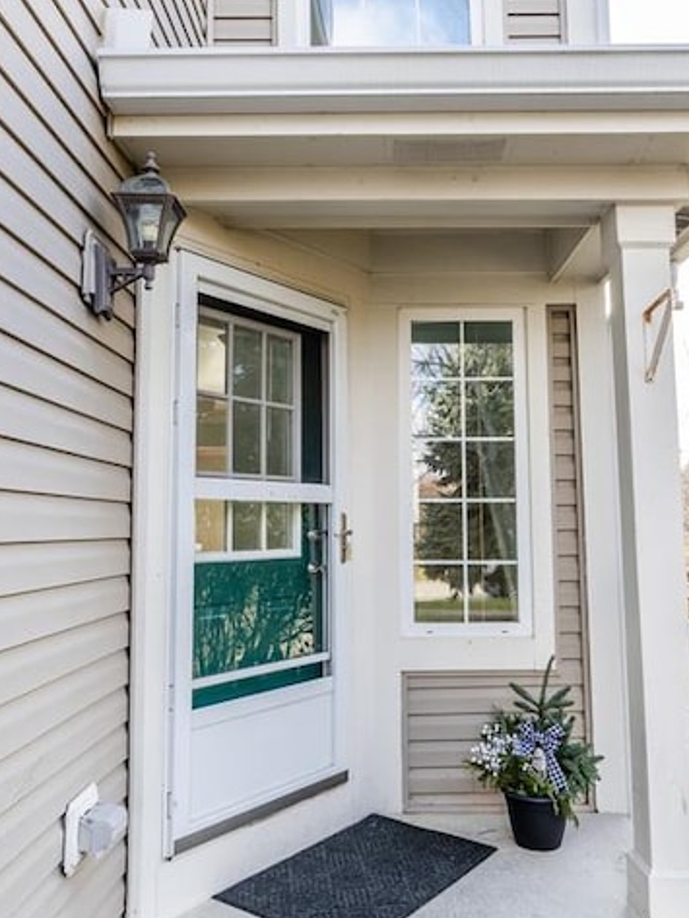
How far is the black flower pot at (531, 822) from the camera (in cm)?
294.5
